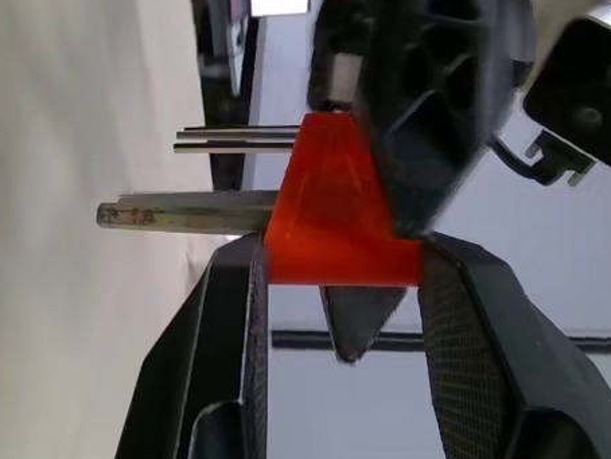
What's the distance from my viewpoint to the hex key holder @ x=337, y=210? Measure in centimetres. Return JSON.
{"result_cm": 9.6}
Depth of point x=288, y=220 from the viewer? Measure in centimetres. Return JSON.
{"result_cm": 9.7}
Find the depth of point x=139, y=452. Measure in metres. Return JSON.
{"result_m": 0.056}
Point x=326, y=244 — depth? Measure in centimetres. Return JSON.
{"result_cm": 9.2}
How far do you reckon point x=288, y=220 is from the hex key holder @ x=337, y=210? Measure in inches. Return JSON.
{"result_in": 0.3}
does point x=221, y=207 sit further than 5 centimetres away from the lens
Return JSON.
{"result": true}
